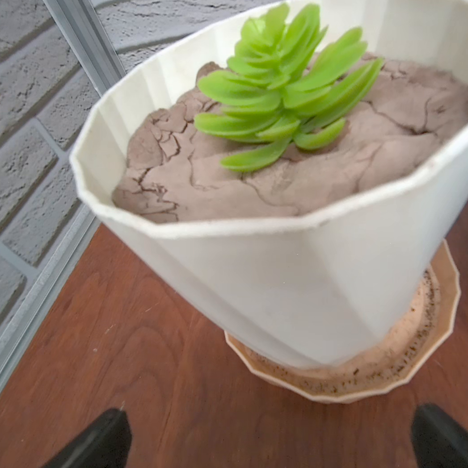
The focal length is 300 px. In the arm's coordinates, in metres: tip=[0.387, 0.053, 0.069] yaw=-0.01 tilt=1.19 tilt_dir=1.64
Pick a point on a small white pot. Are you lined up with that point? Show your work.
Small white pot: at (305, 284)
Spot straight below the gripper: (298, 454)
Error right in the picture ≈ 0.015 m
Error up in the picture ≈ 0.016 m
Picture right, in the arm's axes = (cos(yaw), sin(yaw)) = (cos(-0.01), sin(-0.01)) = (1.000, -0.010)
Picture up, in the arm's axes = (-sin(yaw), cos(yaw)) = (0.010, 1.000)
Move = error right × picture right + error up × picture up = 0.015 × (1.000, -0.010) + 0.016 × (0.010, 1.000) = (0.015, 0.016) m
New position = tip + move = (0.387, 0.053) + (0.015, 0.016) = (0.402, 0.069) m
Distance to move = √(0.015² + 0.016²) = 0.022 m
Lined up (within 0.02 m)? 0.022 ≥ 0.02, so no
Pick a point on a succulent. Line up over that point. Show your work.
Succulent: at (281, 107)
Spot straight below the gripper: (298, 454)
Error right in the picture ≈ 0.012 m (measured parallel to the ground, though from here the point appears left of the landing spot)
Error up in the picture ≈ 0.074 m
Picture right, in the arm's axes = (cos(yaw), sin(yaw)) = (cos(-0.01), sin(-0.01)) = (1.000, -0.010)
Picture up, in the arm's axes = (-sin(yaw), cos(yaw)) = (0.010, 1.000)
Move = error right × picture right + error up × picture up = 0.012 × (1.000, -0.010) + 0.074 × (0.010, 1.000) = (0.013, 0.074) m
New position = tip + move = (0.387, 0.053) + (0.013, 0.074) = (0.400, 0.127) m
Distance to move = √(0.013² + 0.074²) = 0.075 m
Lined up before the move (within 0.02 m)? 0.075 ≥ 0.02, so no
